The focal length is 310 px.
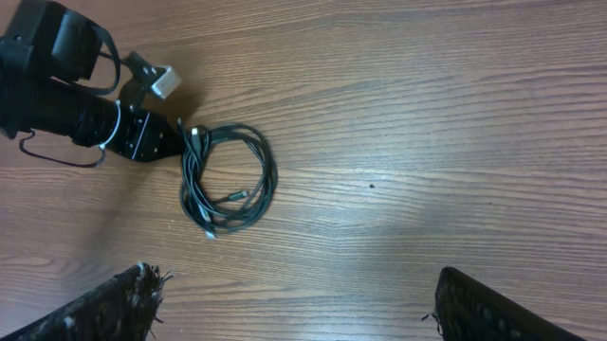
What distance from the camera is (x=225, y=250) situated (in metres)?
0.45

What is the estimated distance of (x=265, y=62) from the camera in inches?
18.09

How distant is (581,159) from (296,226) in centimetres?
34.6

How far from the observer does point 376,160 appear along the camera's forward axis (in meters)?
0.41

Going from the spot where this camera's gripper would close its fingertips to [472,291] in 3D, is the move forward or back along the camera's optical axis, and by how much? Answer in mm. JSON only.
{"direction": "back", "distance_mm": 19}

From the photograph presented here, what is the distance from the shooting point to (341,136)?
41.9 centimetres

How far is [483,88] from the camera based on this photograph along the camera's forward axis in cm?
37.8

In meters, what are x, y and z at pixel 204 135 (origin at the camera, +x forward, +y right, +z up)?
(0.462, -0.145, 0.050)

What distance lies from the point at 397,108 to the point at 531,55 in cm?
16.6

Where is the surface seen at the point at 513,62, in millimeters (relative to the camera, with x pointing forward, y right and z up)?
(372, 260, 131)

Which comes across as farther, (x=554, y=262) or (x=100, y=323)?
(x=554, y=262)

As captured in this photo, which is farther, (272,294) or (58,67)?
(272,294)

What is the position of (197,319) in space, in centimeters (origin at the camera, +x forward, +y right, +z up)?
(45.2, -15.2, -22.3)

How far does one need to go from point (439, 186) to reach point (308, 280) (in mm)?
210

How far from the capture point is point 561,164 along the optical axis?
35.0 cm

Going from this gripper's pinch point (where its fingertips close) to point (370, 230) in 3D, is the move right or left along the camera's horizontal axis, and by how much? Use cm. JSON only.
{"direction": "right", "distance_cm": 9.1}

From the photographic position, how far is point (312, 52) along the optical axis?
1.447ft

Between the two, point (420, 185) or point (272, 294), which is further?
point (272, 294)

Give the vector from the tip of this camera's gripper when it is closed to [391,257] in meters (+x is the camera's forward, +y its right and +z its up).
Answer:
(0.295, 0.115, -0.077)

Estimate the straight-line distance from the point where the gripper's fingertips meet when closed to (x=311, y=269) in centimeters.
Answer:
33.6

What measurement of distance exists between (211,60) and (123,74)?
172 millimetres

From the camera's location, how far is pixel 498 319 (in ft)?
0.22

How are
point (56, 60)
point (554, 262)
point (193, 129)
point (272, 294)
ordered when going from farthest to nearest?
1. point (193, 129)
2. point (272, 294)
3. point (554, 262)
4. point (56, 60)

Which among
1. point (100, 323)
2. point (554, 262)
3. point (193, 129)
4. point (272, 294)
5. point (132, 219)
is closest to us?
point (100, 323)

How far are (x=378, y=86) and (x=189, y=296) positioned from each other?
1.344 feet

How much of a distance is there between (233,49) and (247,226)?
272mm

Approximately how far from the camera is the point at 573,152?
348 millimetres
